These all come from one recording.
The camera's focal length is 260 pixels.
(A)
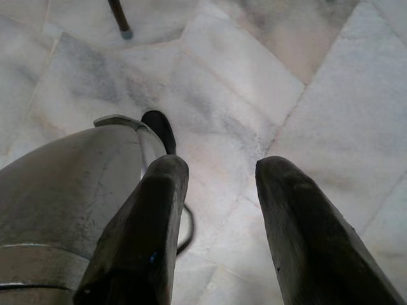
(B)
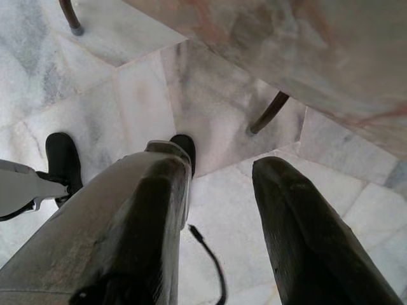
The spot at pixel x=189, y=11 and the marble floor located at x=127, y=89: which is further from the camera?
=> The marble floor located at x=127, y=89
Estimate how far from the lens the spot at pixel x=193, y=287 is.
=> 0.675 metres
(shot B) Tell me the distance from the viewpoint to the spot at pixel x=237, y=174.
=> 0.641 metres
